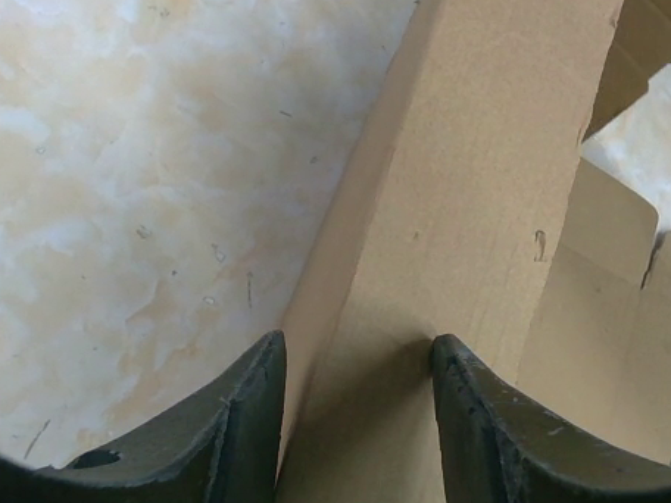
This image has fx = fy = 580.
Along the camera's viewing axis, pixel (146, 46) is 31.5 cm out.
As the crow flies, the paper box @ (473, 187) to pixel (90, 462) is 11.7 cm.
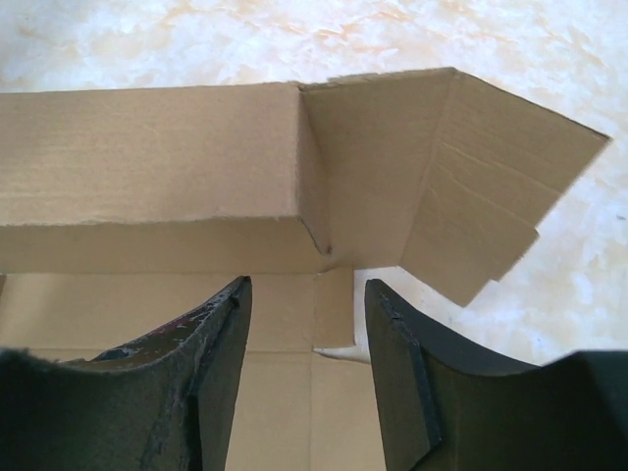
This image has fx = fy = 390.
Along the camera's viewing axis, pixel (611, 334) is 28.5 cm out.
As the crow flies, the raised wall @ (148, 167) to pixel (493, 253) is 18.1 cm.
